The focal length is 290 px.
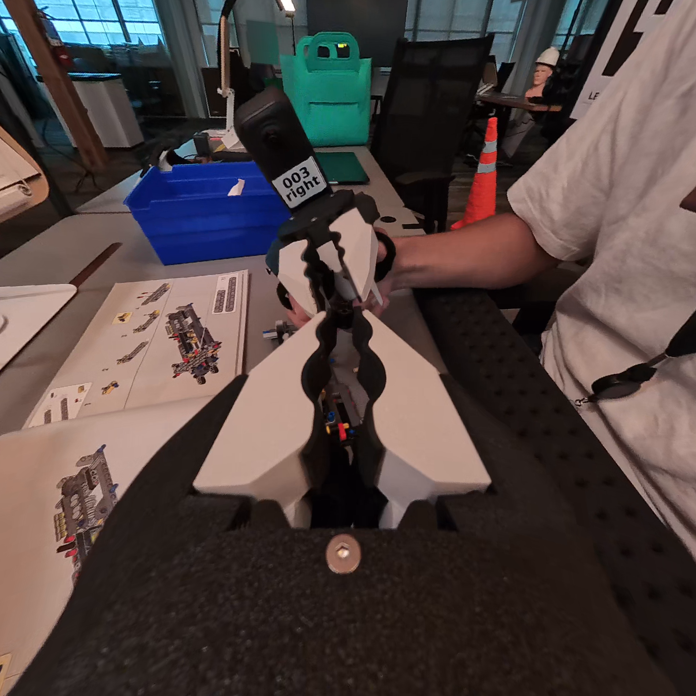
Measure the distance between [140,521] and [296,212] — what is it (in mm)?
263

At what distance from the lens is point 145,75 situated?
4.708m

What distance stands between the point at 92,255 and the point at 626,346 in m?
0.761

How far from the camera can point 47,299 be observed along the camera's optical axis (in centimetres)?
41.4

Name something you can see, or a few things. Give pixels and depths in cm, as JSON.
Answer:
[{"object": "worktop", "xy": [111, 248], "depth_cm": 53.3}]

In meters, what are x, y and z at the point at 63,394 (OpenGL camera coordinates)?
(-0.284, -0.045, -0.296)

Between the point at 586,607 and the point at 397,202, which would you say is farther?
the point at 397,202

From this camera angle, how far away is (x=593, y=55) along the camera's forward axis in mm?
557

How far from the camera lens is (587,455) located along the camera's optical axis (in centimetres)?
23.7

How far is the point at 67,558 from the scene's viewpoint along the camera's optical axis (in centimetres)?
19.7

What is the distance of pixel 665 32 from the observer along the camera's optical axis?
0.247 meters

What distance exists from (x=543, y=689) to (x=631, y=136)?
40.5 centimetres

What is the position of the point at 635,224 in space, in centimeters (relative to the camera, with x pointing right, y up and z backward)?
(25.0, 10.7, -25.4)

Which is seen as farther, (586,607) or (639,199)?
(639,199)

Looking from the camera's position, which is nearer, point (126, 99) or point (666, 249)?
point (666, 249)

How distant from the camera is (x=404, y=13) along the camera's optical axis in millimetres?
4783

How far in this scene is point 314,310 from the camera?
6.35 inches

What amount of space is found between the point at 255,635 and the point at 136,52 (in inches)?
288.75
